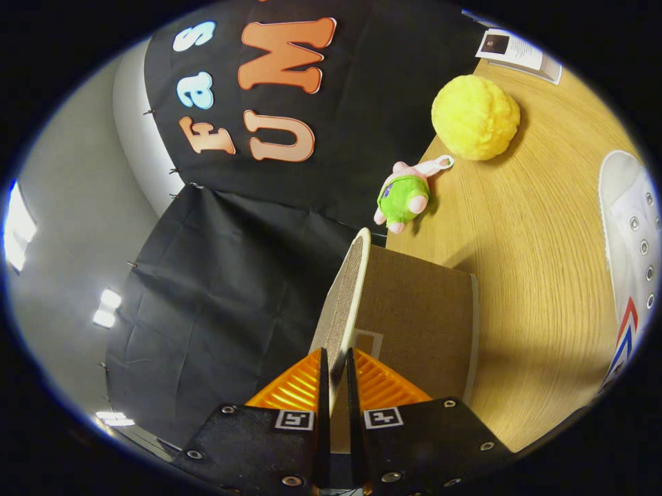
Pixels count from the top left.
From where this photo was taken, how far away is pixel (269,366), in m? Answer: 0.828m
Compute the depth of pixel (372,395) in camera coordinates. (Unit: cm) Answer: 8.4cm
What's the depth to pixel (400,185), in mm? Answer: 463mm
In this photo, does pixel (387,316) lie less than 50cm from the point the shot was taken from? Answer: yes
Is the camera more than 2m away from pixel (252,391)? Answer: no
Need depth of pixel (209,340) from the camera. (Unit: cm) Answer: 85.3cm
